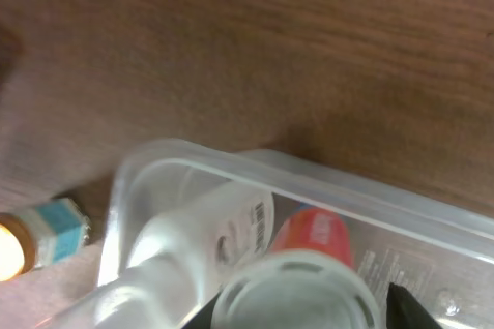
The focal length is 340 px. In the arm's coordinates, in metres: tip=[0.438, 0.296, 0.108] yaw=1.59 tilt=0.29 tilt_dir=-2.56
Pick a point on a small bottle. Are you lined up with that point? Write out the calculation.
Small bottle: at (25, 238)
Spot straight below the gripper: (296, 308)
Offset right in the image ≈ -0.174 m
Offset up in the image ≈ -0.017 m, after correcting for the viewing angle (in raw pixels, the point is above the landing spot)
Image right, in the arm's axes = (cos(yaw), sin(yaw)) = (cos(1.59), sin(1.59)) = (-0.019, 1.000)
Image up, in the arm's axes = (-sin(yaw), cos(yaw)) = (-1.000, -0.019)
Move = offset right × image right + offset up × image up = -0.174 × (-0.019, 1.000) + (-0.017) × (-1.000, -0.019) = (0.020, -0.174) m
New position = tip + move = (0.438, 0.296) + (0.020, -0.174) = (0.458, 0.122) m
Distance to move = √(0.020² + (-0.174)²) = 0.175 m
Lined up (within 0.02 m)? 0.175 ≥ 0.02, so no
